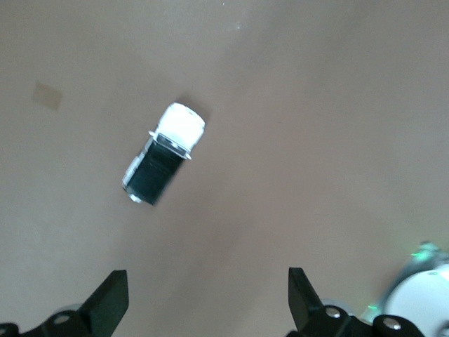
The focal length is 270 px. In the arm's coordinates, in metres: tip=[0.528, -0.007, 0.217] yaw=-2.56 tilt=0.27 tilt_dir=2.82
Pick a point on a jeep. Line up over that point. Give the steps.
Jeep: pixel (163, 153)
Going straight down, the gripper lands at: (191, 169)
Error right in the picture ≈ -0.033 m
Error up in the picture ≈ 0.033 m
Picture right, in the arm's axes = (cos(yaw), sin(yaw)) = (cos(-2.56), sin(-2.56)) = (-0.836, -0.549)
Picture up, in the arm's axes = (-sin(yaw), cos(yaw)) = (0.549, -0.836)
Move = error right × picture right + error up × picture up = -0.033 × (-0.836, -0.549) + 0.033 × (0.549, -0.836) = (0.046, -0.009) m
Goal = tip + move = (0.528, -0.007) + (0.046, -0.009) = (0.574, -0.016) m
Length of the move = √(0.046² + (-0.009)²) = 0.047 m
Lined up to begin with (within 0.02 m)? 0.047 ≥ 0.02, so no
